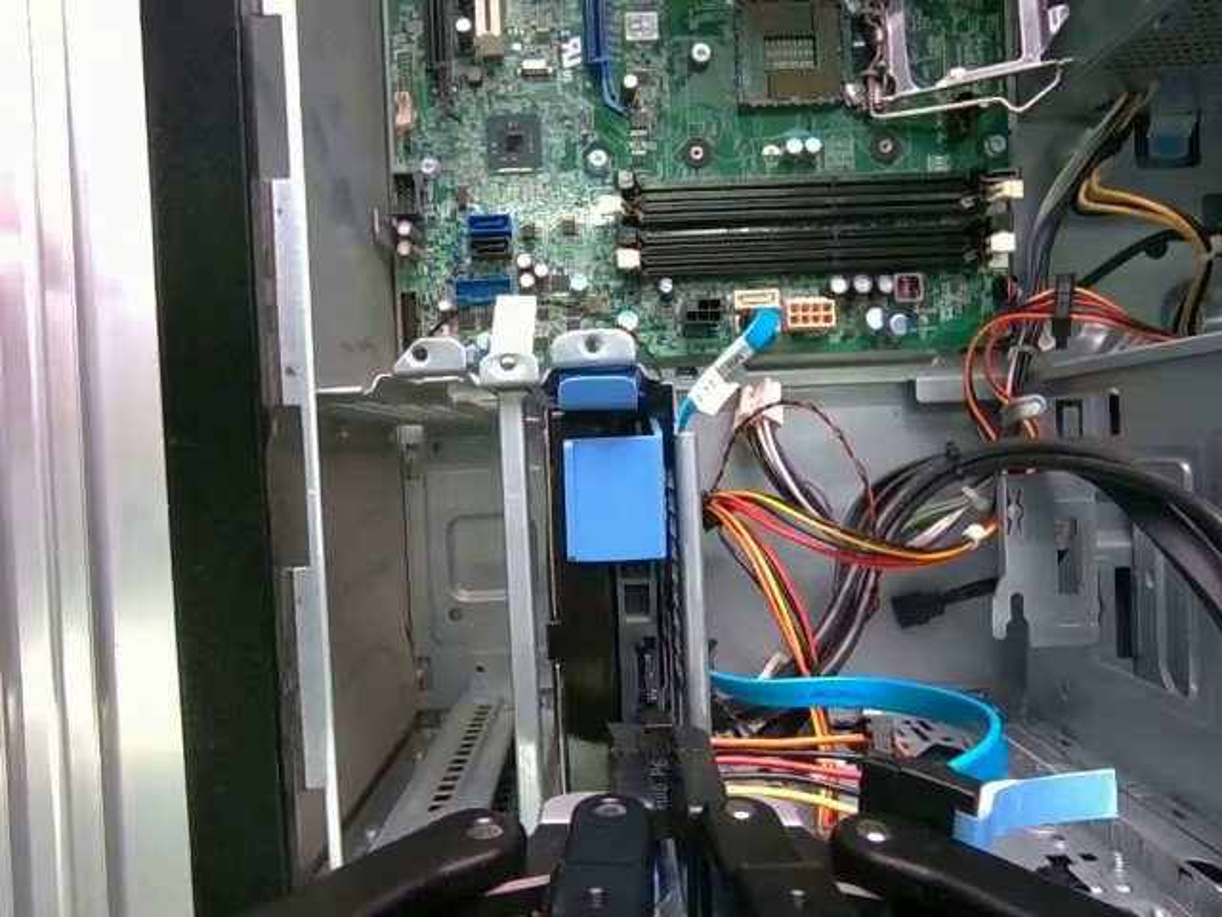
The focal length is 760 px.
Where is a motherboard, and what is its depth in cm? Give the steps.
Position in the image: (669, 170)
Endpoints: (396, 183), (1012, 183)
Size in the image = 1012 - 396 = 616 px
Physical size ≈ 23.5 cm
Distance from the camera = focal length · physical size / size in the image = 760 · 23.5 / 616 = 29.0 cm
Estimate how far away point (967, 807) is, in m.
0.109
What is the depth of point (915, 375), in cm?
30.9
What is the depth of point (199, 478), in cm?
14.3
